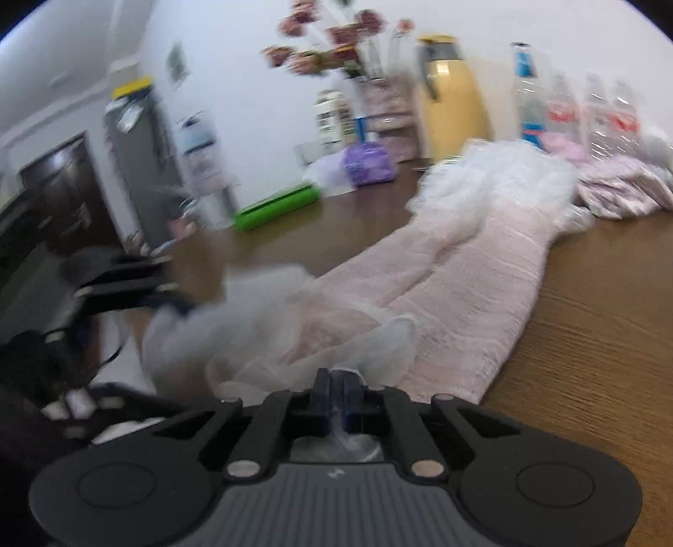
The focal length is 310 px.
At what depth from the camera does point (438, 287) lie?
20.6 centimetres

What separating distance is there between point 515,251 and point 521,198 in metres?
0.07

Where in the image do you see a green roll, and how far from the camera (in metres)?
(276,208), 0.519 metres

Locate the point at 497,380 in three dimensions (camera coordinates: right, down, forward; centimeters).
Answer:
(8.6, 4.0, 14.9)

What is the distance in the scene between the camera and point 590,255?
219 millimetres

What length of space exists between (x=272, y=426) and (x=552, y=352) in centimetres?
16.2

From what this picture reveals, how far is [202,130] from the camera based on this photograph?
1.539 feet

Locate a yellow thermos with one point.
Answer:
(454,88)

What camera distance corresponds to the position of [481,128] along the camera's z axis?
0.55 metres

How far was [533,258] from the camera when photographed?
20.4cm

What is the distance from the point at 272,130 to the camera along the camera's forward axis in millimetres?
1233

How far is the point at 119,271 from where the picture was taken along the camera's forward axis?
0.17 metres

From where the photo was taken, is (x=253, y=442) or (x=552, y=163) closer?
(x=253, y=442)

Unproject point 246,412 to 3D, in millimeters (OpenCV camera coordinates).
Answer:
(-26, 31, 85)

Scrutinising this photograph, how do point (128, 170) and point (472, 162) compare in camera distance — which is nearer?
point (472, 162)

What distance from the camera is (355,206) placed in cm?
47.5

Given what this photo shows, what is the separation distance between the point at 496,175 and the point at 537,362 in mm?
220

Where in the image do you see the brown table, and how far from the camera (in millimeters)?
(597, 320), 157 millimeters

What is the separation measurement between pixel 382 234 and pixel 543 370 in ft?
0.80

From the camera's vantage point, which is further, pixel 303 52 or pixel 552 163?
pixel 303 52

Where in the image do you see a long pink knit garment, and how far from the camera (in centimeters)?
[475, 269], 21.0 centimeters

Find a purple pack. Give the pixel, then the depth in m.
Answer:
(368, 164), 0.553 m
